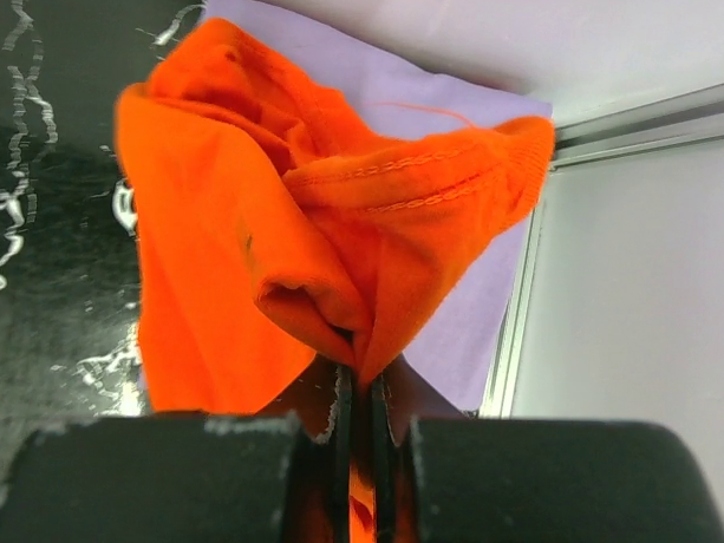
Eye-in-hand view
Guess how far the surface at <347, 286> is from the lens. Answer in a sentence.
It's roughly 11.4 centimetres from the lens.
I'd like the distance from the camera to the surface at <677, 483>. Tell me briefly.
Close to 3.1 centimetres.
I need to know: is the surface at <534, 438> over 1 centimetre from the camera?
yes
